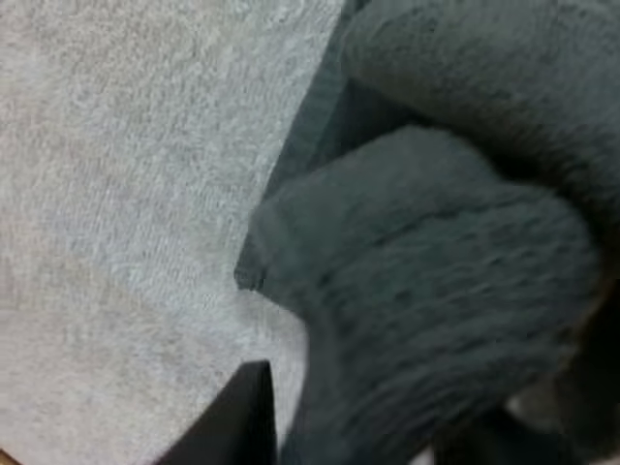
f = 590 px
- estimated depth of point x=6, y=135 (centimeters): 27
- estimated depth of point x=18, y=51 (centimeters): 26
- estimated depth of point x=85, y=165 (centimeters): 26
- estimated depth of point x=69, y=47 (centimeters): 26
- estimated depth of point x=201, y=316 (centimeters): 26
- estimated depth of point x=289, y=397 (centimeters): 26
